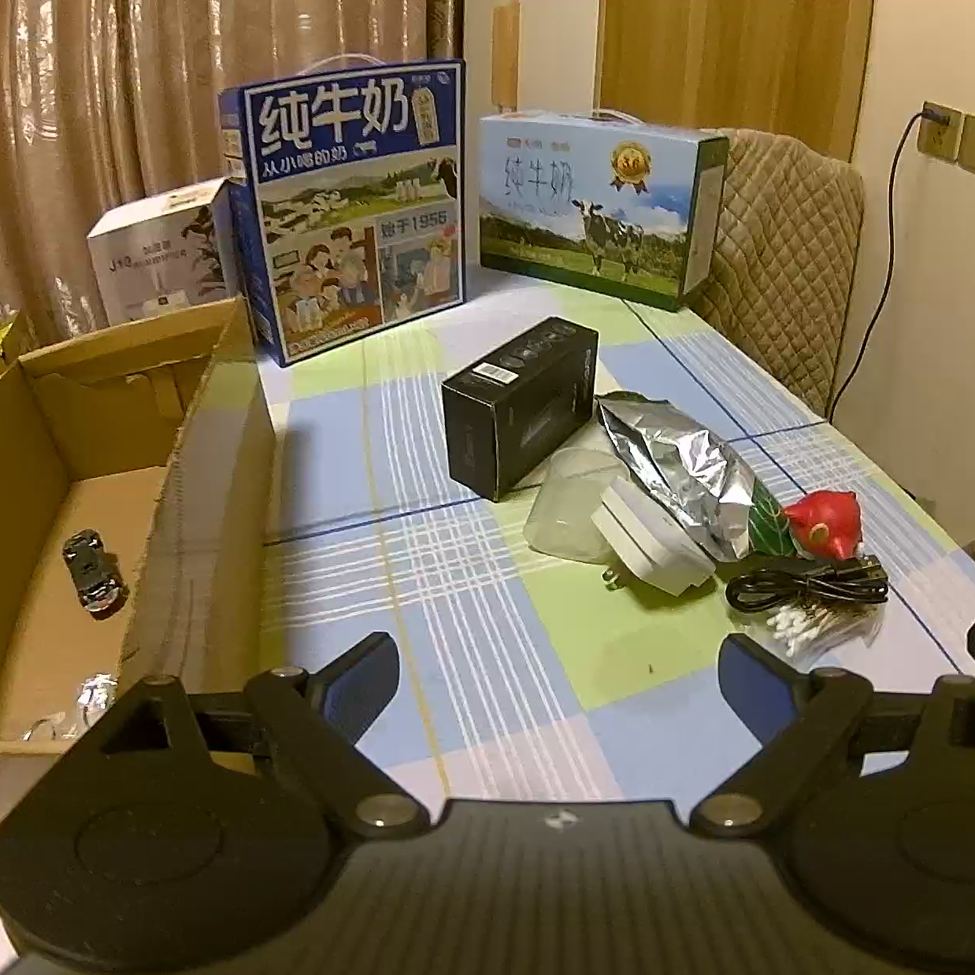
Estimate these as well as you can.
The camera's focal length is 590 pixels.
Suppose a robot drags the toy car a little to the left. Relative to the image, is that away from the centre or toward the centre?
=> Away from the centre
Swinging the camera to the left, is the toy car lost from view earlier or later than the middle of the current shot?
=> Later
